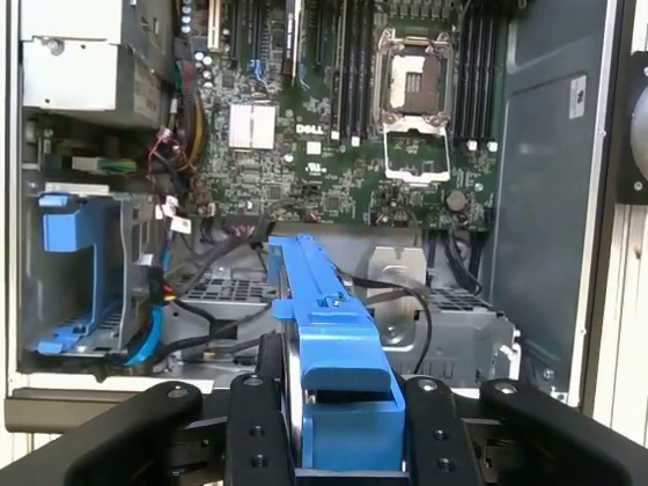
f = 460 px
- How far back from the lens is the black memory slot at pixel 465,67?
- 458 mm from the camera.
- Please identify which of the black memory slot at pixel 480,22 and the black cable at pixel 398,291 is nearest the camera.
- The black cable sits closer.
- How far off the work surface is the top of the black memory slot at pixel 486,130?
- It reaches 28 mm.
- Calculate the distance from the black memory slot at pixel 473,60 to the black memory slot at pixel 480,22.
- It's about 39 mm.
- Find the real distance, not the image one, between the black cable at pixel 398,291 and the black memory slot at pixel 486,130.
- Roughly 204 mm in a straight line.
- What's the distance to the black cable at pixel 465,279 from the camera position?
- The depth is 490 mm.
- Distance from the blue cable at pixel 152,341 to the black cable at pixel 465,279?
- Around 334 mm.
